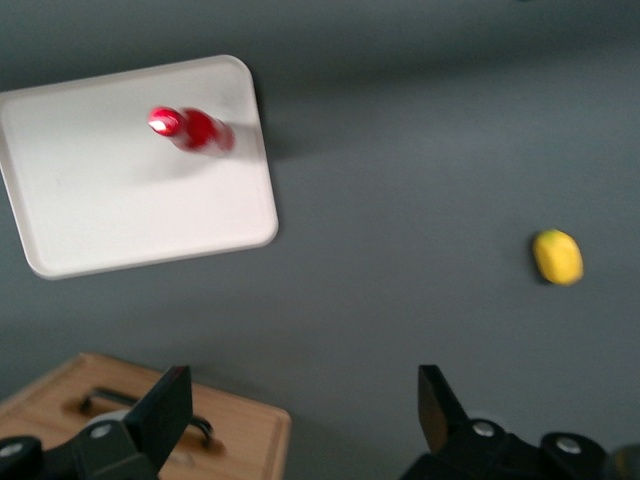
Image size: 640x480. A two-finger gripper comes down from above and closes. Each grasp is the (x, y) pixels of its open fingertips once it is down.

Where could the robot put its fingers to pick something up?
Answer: [[525, 262], [578, 243]]

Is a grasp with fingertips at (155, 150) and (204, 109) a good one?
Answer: Yes

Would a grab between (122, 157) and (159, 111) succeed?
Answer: No

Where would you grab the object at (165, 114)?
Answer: [[173, 92], [192, 156]]

